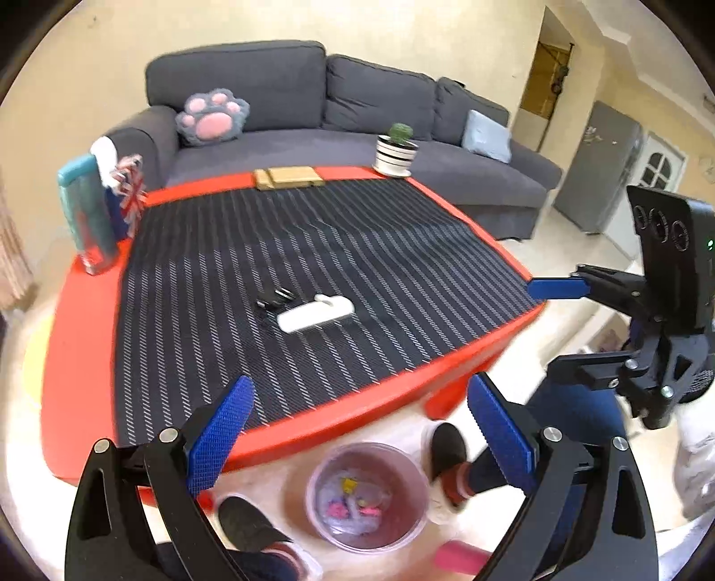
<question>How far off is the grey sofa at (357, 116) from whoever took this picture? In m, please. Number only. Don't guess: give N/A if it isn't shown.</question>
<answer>1.087</answer>
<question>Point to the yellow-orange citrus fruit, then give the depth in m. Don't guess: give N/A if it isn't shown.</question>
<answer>N/A</answer>
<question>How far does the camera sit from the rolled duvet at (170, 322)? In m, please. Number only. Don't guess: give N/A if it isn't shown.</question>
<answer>N/A</answer>
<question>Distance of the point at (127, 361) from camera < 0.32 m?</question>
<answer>yep</answer>
